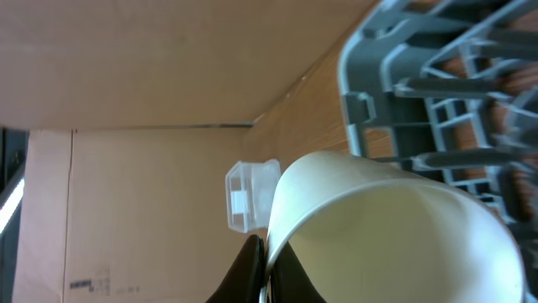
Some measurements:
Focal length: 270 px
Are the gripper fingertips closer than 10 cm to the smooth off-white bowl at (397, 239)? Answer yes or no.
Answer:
yes
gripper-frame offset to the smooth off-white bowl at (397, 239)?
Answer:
right by 6.3 cm; down by 2.2 cm; forward by 3.0 cm
